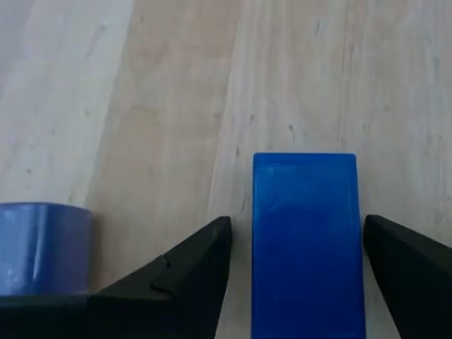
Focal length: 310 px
Question: The purple cylinder located at column 25, row 247 sits toward which compass direction, east or west, if this photo was taken with the camera level and looking south?
A. east B. west
Answer: A

Question: Trimming the picture from its left side, which would disappear sooner: the blue block located at column 305, row 239 or the purple cylinder located at column 25, row 247?
A. the purple cylinder B. the blue block
Answer: A

Question: Panning which way, right or left, would be sensible if you want the blue block located at column 305, row 239 centred in the shot?
A. right B. left
Answer: A

